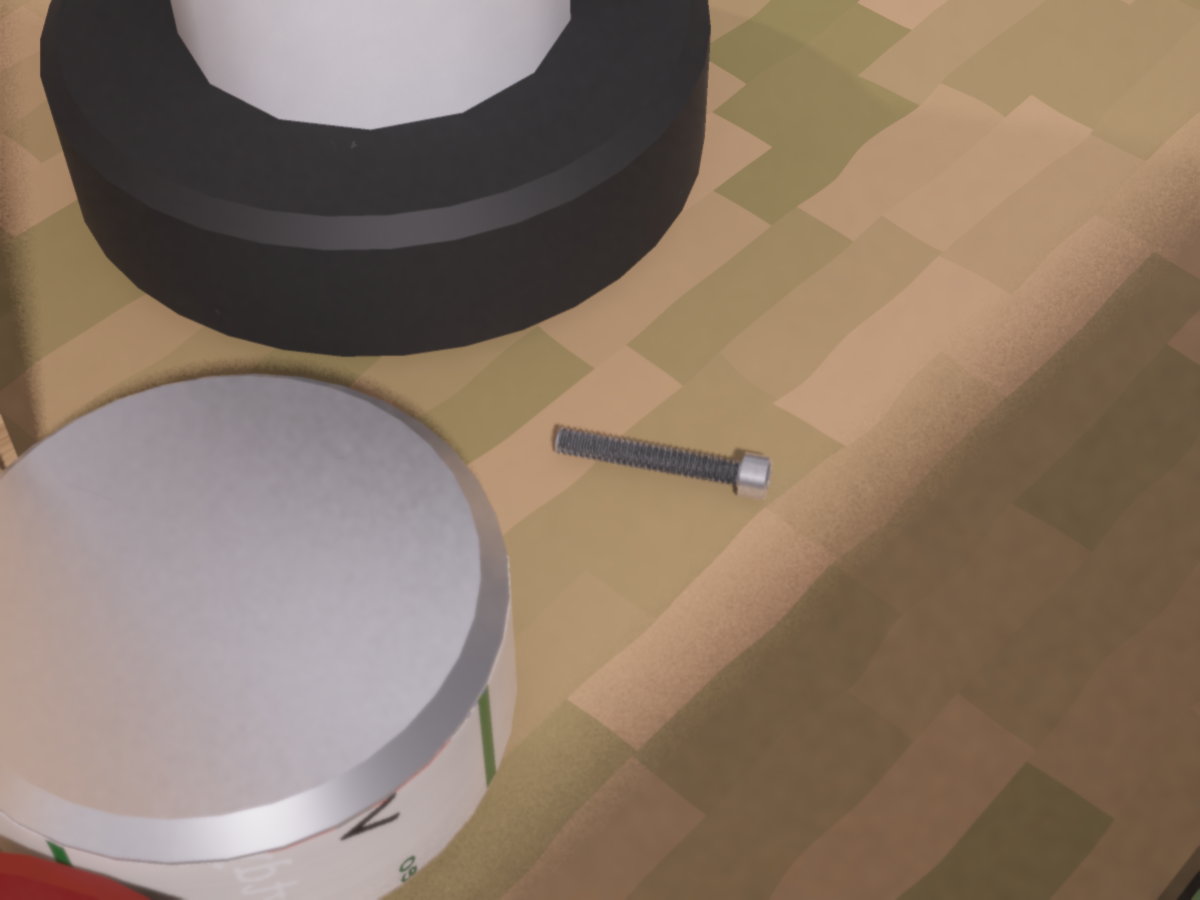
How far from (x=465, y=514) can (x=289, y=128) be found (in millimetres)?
93

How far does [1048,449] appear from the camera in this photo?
1.044ft

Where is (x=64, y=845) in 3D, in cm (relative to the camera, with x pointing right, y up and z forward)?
(-7.0, -5.2, 23.7)

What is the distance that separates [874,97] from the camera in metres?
0.379

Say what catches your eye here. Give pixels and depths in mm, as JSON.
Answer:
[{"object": "can", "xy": [249, 643], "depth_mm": 251}]

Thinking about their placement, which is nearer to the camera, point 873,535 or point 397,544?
point 397,544

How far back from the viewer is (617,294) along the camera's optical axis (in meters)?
0.343

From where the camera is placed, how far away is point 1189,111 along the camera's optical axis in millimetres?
376

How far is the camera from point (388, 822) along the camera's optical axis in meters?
0.246

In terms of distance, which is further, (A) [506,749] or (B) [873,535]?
(B) [873,535]

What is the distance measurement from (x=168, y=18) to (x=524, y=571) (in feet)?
0.421

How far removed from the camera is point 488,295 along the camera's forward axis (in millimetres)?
321

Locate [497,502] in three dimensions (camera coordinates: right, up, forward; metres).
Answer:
(-0.018, -0.009, 0.311)

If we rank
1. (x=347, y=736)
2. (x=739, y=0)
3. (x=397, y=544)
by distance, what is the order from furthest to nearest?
(x=739, y=0), (x=397, y=544), (x=347, y=736)

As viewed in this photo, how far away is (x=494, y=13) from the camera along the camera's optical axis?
31.3 cm

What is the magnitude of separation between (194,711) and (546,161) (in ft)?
0.393

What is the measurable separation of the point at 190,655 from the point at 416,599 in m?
0.032

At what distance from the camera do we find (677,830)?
0.272 m
